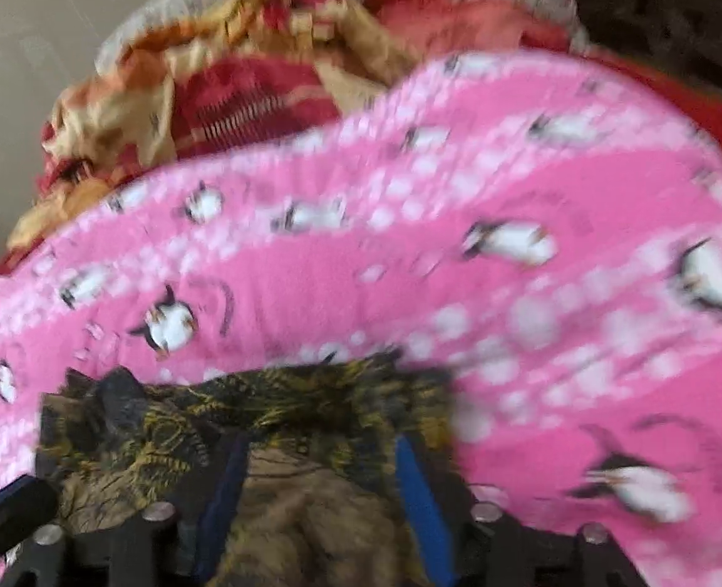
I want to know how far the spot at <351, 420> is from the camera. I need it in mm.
Its depth is about 146 mm.
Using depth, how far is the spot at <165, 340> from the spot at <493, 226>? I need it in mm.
Close to 184 mm.
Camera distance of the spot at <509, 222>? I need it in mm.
191 mm.
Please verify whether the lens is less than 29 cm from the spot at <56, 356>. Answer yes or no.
yes
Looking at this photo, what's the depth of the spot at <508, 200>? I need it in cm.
Roughly 20.1 cm from the viewpoint.
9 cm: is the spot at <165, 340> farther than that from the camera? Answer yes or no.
yes
